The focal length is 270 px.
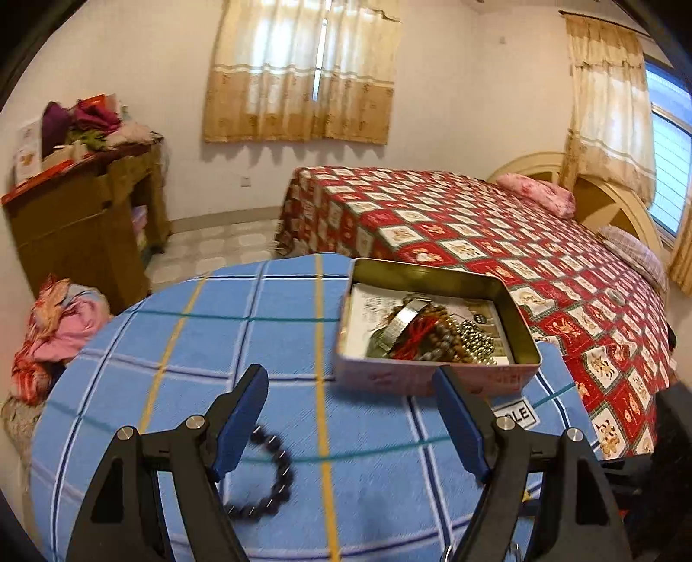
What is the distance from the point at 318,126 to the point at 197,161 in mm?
955

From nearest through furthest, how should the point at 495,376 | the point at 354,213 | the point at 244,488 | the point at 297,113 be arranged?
the point at 244,488, the point at 495,376, the point at 354,213, the point at 297,113

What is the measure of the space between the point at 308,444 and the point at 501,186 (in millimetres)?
2057

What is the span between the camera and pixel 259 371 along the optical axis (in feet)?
0.348

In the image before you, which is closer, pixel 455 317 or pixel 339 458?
pixel 339 458

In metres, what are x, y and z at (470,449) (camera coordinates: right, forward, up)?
(0.039, 0.070, -0.049)

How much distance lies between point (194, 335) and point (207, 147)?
6.305ft

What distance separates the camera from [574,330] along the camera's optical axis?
1.049 feet

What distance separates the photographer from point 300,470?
0.539ft

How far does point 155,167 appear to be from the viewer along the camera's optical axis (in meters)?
1.237

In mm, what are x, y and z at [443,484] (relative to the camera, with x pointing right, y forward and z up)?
(72, 158, -143)

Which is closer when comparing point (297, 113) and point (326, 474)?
point (326, 474)

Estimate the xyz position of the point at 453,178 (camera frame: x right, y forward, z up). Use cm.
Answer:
(66.6, 149.3, 76.9)

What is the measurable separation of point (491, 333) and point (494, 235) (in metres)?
0.469

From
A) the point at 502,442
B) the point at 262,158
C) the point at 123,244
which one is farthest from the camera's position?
the point at 262,158

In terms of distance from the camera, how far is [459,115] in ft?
6.738

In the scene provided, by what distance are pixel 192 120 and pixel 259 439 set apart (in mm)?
2084

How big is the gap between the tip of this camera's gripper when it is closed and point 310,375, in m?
0.117

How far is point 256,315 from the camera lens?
28.6cm

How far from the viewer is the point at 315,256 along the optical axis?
403 mm

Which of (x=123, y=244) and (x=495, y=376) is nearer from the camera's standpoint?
(x=495, y=376)

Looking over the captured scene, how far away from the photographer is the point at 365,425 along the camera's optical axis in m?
0.202

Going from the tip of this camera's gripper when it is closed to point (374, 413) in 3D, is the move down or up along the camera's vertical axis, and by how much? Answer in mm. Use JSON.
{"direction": "down", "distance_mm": 64}

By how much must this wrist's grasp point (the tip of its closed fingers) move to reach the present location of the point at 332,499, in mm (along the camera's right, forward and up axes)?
(-11, 17, -107)

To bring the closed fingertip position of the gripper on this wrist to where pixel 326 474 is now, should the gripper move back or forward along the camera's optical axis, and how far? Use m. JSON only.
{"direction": "forward", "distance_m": 0.033}

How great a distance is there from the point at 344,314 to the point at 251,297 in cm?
13.3

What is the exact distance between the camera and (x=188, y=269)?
4.537 feet
